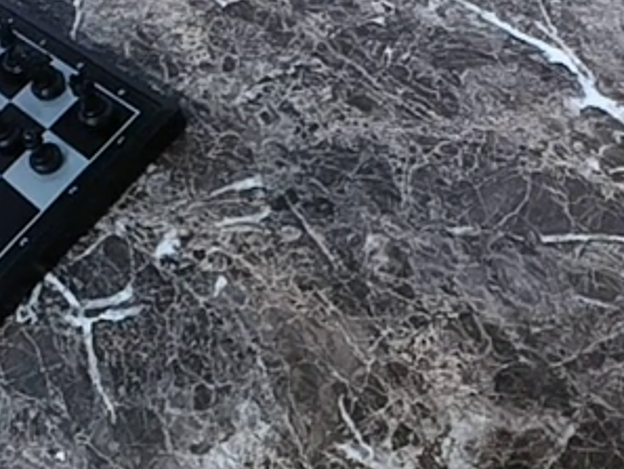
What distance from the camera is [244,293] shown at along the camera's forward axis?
0.294 meters

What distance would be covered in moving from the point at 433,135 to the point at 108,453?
19.4 cm

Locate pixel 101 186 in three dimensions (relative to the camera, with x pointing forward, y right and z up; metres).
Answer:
(0.309, -0.093, 0.021)

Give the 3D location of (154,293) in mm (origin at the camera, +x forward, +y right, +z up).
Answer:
(298, -66, -25)

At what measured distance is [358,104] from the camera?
33.2cm

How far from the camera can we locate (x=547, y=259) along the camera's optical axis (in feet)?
0.947

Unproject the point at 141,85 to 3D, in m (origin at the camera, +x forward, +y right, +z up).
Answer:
(0.329, -0.080, 0.070)

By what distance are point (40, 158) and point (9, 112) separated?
0.042 metres

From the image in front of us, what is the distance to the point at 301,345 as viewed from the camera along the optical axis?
282 mm

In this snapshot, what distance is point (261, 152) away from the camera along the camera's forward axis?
0.325 m

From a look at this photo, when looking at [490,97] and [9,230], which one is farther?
[490,97]

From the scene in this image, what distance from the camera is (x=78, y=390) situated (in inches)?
11.01

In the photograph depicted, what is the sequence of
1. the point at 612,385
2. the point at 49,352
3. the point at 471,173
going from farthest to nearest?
the point at 471,173, the point at 49,352, the point at 612,385

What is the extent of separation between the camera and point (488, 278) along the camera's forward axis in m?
0.288

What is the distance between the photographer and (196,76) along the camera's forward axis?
349 mm

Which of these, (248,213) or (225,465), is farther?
(248,213)

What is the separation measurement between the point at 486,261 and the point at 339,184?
0.072 metres

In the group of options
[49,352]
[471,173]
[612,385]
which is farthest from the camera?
[471,173]

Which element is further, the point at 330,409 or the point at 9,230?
the point at 9,230

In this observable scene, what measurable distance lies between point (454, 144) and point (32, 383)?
210 mm

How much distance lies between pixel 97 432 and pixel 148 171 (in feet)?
0.399

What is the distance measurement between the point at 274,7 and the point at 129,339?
0.618ft

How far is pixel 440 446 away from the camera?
259 mm
